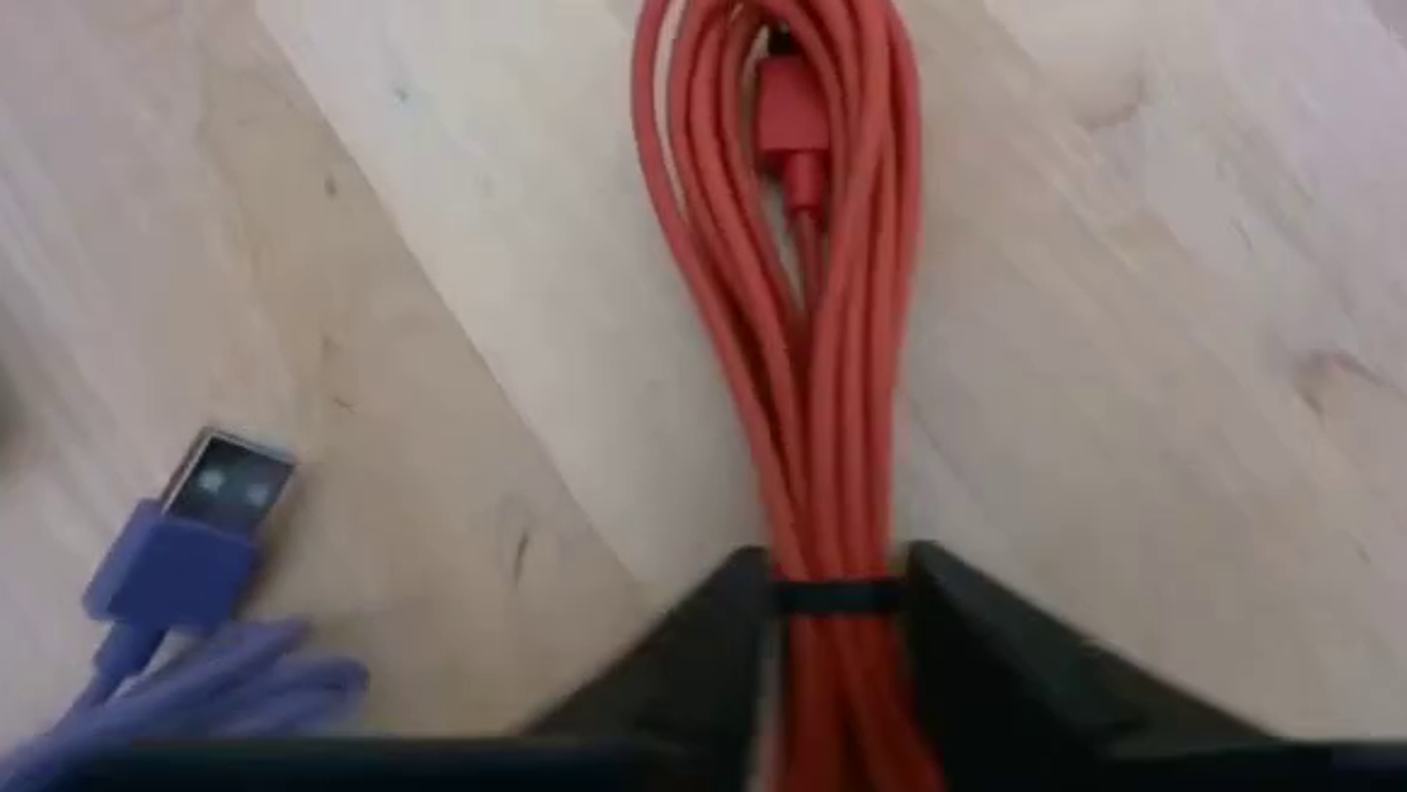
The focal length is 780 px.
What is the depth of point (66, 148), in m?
0.113
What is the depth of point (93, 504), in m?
0.109
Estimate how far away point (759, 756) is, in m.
0.093
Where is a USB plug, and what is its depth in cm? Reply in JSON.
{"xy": [221, 495], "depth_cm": 9.9}
